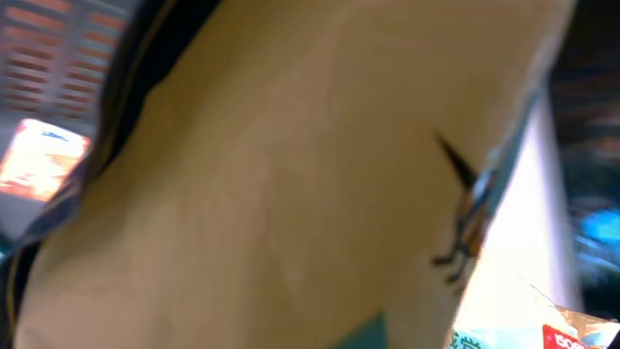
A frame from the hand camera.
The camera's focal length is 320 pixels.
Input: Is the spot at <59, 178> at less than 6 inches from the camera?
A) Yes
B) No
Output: B
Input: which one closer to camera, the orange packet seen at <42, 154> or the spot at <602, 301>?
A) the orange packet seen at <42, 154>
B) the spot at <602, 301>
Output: A
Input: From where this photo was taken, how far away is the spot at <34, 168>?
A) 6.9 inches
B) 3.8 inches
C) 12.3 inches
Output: C
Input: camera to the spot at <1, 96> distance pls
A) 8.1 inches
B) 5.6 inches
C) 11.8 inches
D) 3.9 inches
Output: C
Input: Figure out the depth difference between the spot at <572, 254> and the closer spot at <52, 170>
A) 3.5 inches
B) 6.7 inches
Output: B
